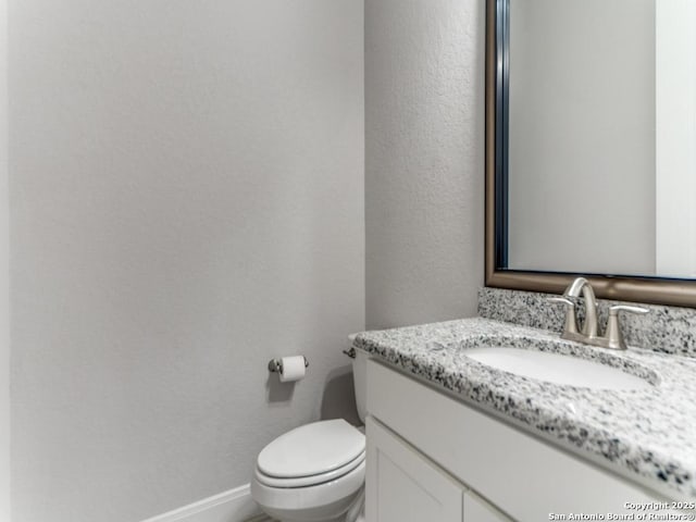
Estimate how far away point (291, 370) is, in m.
1.548
